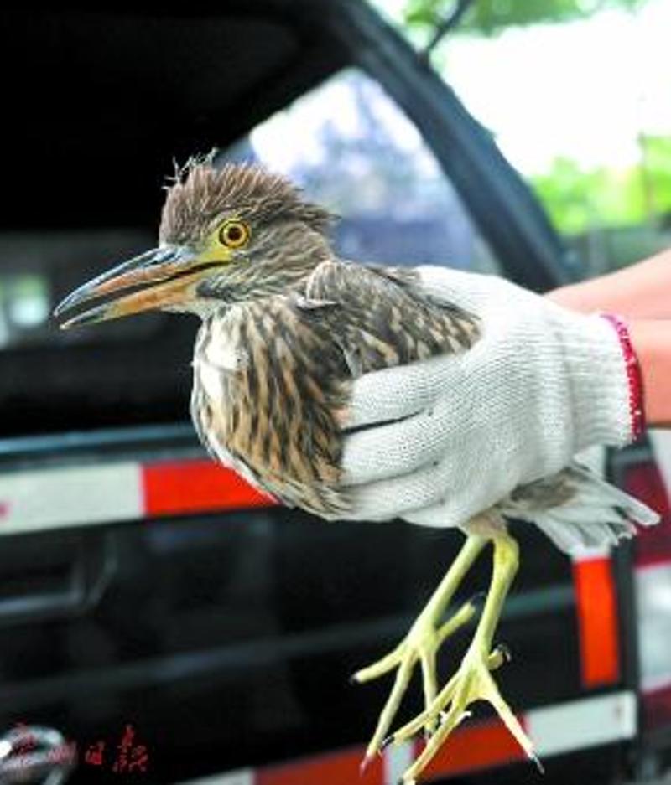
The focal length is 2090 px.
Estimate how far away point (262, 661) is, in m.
1.332
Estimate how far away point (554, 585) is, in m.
1.398
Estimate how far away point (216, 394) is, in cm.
108.5
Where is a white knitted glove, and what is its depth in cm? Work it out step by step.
Position in the image: (484, 407)
Endpoints: (351, 488), (615, 329)
Size in the image = sqrt((615 - 351)^2 + (488 - 329)^2) = 308 px
True size ≈ 16.0 cm
Depth = focal length * true size / size in the image = 2090 * 16.0 / 308 = 108.6 cm
